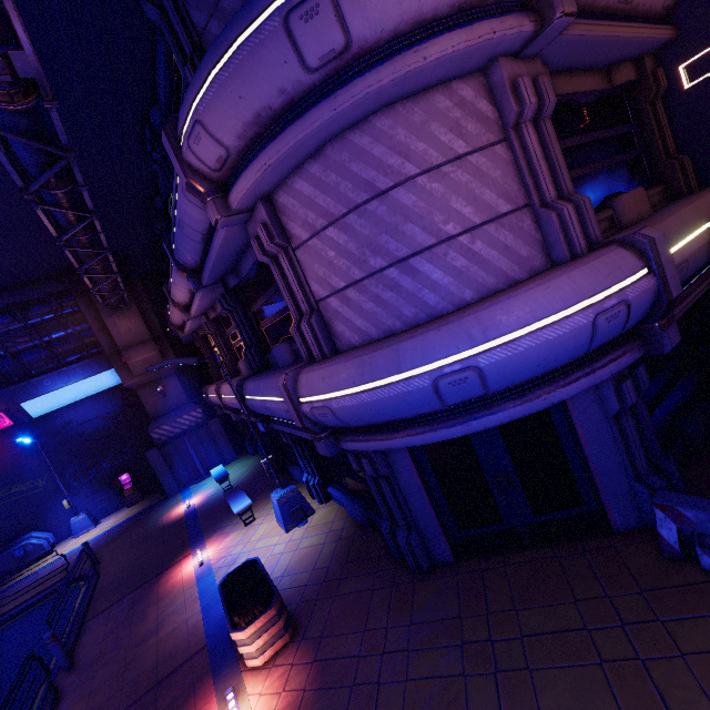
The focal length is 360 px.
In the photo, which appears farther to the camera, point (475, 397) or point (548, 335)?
point (475, 397)

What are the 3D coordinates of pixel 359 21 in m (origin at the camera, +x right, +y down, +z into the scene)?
(0.06, -3.88, 4.14)

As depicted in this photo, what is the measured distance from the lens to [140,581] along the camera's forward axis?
1162 cm

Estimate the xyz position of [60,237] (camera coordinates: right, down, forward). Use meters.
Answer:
(-7.55, -3.00, 9.10)

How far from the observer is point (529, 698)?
14.6ft

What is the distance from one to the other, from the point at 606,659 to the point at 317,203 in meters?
7.41

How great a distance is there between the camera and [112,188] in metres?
12.7

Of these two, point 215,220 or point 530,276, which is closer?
point 530,276

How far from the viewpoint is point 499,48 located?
4723mm

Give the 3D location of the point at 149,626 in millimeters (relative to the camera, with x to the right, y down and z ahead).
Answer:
(-5303, 6990, 9148)

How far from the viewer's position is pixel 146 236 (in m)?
17.6

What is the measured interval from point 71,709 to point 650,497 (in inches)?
476

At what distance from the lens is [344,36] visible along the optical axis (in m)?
4.20

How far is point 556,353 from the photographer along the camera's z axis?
450cm

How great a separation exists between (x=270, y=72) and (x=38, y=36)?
6.38 metres

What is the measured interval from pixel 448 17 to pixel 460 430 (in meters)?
5.34

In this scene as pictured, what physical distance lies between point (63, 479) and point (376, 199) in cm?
2449

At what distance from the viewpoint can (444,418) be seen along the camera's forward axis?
207 inches

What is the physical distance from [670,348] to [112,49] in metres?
12.2

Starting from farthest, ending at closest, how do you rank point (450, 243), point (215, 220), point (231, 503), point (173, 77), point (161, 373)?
point (161, 373), point (231, 503), point (173, 77), point (215, 220), point (450, 243)

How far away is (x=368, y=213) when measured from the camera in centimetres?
530

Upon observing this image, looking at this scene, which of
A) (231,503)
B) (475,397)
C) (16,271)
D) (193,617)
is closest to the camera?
(475,397)

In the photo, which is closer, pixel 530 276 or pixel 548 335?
pixel 548 335
